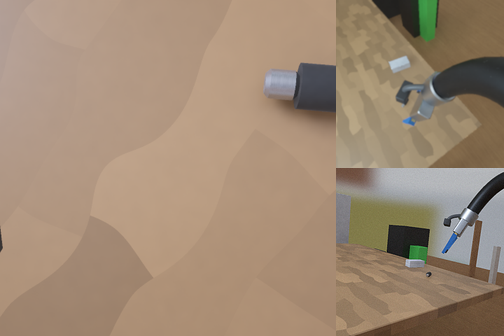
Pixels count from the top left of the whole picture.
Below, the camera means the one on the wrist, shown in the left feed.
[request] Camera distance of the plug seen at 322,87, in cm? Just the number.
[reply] 20.6
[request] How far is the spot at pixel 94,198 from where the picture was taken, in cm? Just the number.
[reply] 22.9
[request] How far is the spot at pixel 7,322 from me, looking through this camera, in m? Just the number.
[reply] 0.226
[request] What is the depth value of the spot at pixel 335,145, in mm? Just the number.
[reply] 223
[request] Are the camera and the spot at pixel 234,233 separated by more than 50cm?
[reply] no
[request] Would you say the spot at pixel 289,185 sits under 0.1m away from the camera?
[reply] no
